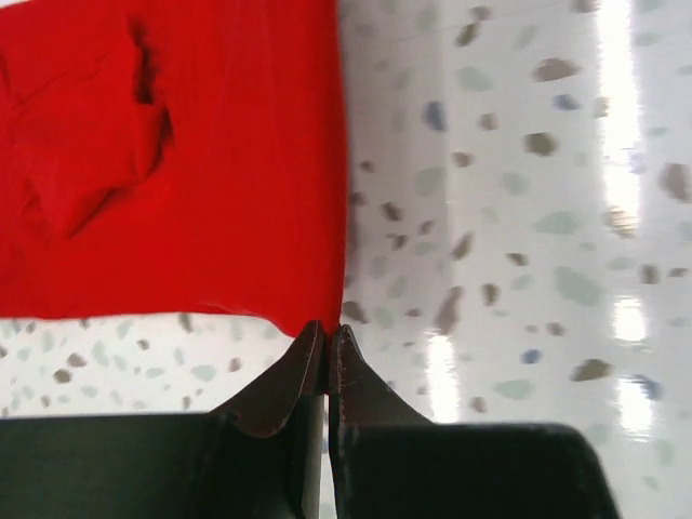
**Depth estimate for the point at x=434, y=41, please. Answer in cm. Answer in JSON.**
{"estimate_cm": 24.4}

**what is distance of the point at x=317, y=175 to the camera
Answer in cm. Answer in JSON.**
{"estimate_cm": 25.4}

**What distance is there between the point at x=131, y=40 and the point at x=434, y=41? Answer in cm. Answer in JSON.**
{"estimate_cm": 21.3}

